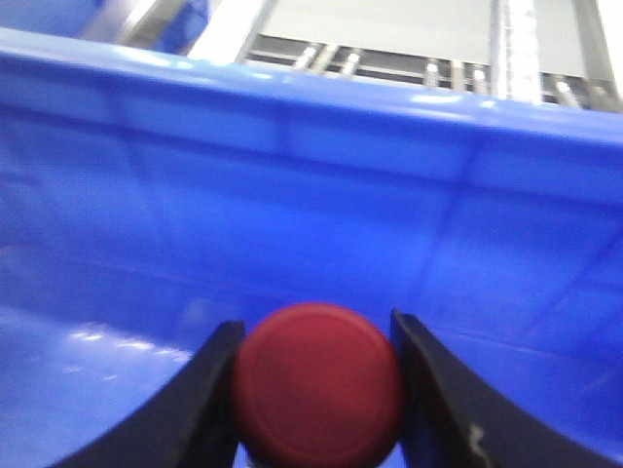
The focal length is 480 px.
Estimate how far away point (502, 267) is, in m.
0.222
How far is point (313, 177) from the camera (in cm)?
20.3
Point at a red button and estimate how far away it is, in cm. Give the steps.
Position in the image: (318, 384)
Opposite edges: (233, 385), (403, 385)
Apparent span = 403 − 233 = 170 px
True span ≈ 3.5 cm
Depth = focal length × true span ÷ apparent span = 480 × 3.5 ÷ 170 = 9.9 cm
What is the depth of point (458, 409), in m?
0.075
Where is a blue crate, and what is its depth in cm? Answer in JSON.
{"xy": [182, 195], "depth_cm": 23.4}
